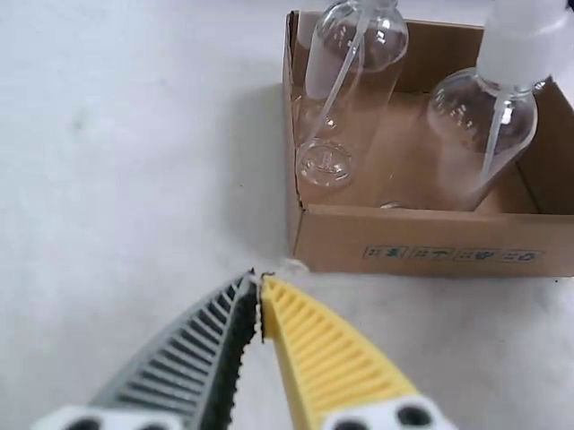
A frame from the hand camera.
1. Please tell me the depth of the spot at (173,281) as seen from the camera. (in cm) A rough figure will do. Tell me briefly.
Roughly 25cm from the viewpoint.
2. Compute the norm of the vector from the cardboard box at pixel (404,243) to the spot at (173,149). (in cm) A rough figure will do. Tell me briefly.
The distance is about 19cm.
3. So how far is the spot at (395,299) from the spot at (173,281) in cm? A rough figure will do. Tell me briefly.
It comes to 14cm.
